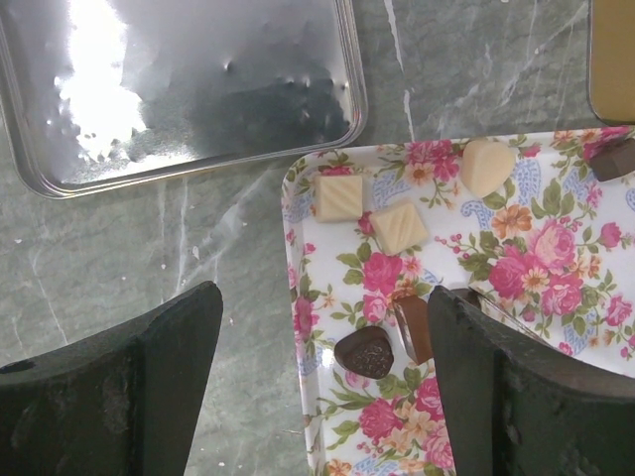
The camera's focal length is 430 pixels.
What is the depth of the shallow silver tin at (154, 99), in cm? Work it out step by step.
Physical size ~ 19.6 cm
Endpoints: (1, 99), (365, 99)
Apparent size = 365 - 1 = 364 px
Distance from the camera = focal length * physical size / apparent size = 430 * 19.6 / 364 = 23.2 cm
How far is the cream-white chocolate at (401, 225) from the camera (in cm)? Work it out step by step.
Physical size ~ 2.7 cm
Endpoints: (377, 237), (420, 217)
Apparent size = sqrt((420 - 377)**2 + (237 - 217)**2) = 47 px
Distance from the camera = focal length * physical size / apparent size = 430 * 2.7 / 47 = 24.7 cm
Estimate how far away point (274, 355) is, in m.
0.256
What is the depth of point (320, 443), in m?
0.261
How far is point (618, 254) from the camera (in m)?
0.269
